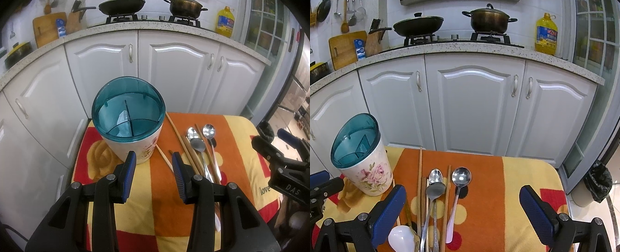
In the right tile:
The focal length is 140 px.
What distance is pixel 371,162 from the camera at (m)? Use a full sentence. The distance between the lens and pixel 371,162 is 0.199 m.
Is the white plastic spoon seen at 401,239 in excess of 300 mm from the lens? no
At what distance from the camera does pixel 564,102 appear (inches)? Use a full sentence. The distance between the lens and pixel 564,102 is 23.2 in.
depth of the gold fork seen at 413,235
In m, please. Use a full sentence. The camera is separated from the gold fork seen at 413,235 by 0.178 m.
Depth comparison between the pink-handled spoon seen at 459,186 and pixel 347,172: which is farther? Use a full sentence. Between the pink-handled spoon seen at 459,186 and pixel 347,172, the object deeper in the scene is the pink-handled spoon seen at 459,186.
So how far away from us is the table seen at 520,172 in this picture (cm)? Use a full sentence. The z-distance from the camera to the table seen at 520,172 is 30.2 cm.
